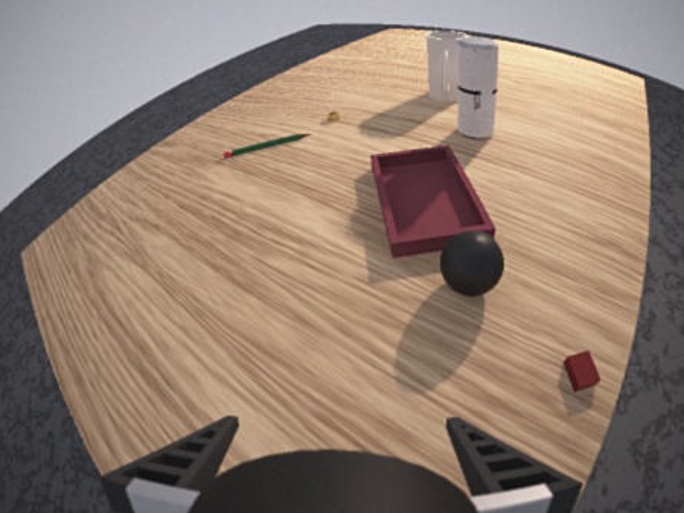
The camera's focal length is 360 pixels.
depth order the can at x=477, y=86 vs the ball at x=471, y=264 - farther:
the can
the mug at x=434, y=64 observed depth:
0.512 metres
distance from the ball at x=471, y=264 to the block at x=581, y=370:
0.115 metres
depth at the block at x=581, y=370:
0.209 metres
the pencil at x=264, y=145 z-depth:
0.512 metres
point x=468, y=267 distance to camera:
0.250 metres
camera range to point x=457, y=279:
0.258 metres
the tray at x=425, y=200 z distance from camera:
0.371 metres
